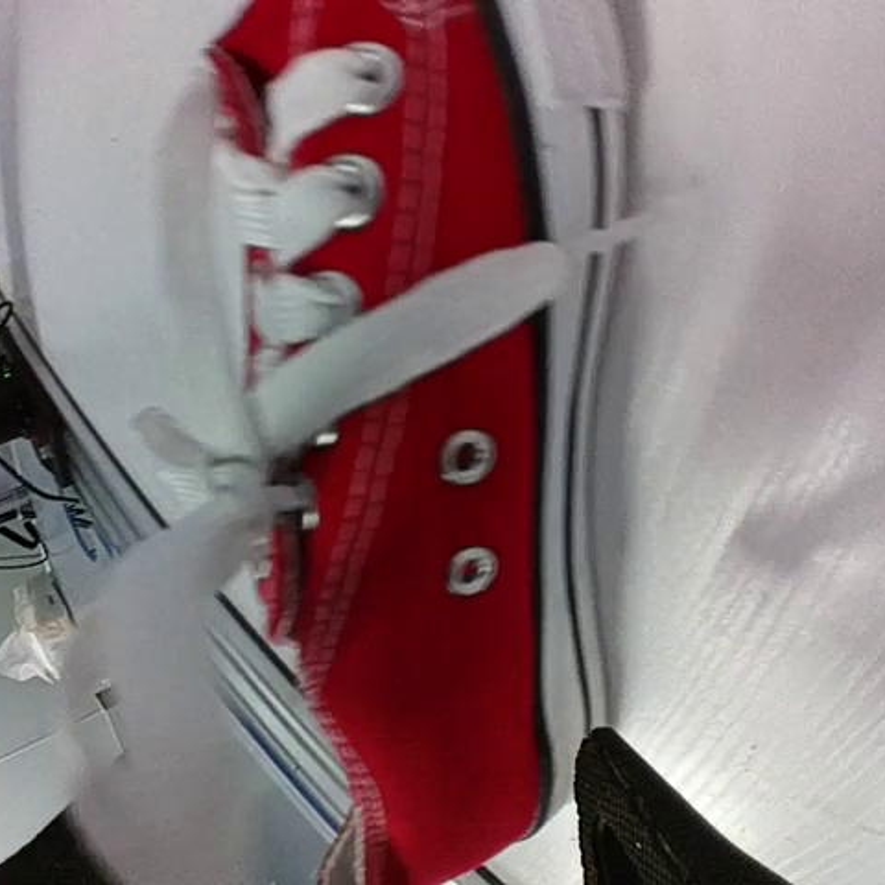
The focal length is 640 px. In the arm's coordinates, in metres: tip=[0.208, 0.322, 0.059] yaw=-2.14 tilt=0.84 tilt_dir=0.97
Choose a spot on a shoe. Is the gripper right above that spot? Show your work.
Shoe: at (421, 229)
Where the gripper would land: (531, 652)
Error right in the picture ≈ -0.023 m
Error up in the picture ≈ 0.077 m
Picture right, in the arm's axes = (cos(yaw), sin(yaw)) = (cos(-2.14), sin(-2.14)) = (-0.539, -0.842)
Picture up, in the arm's axes = (-sin(yaw), cos(yaw)) = (0.842, -0.539)
Move = error right × picture right + error up × picture up = -0.023 × (-0.539, -0.842) + 0.077 × (0.842, -0.539) = (0.077, -0.022) m
Goal = tip + move = (0.208, 0.322) + (0.077, -0.022) = (0.285, 0.300) m
Distance to move = √(0.077² + (-0.022)²) = 0.080 m
Lined up (within 0.02 m)? 0.080 ≥ 0.02, so no
